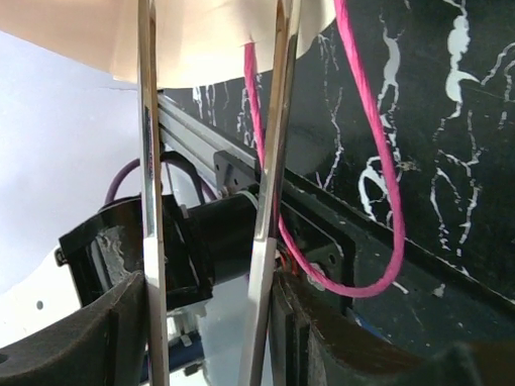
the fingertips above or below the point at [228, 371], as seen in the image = Above
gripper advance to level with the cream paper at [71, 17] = 4.3 in
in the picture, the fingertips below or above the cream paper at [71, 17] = Below
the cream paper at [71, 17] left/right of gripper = Left
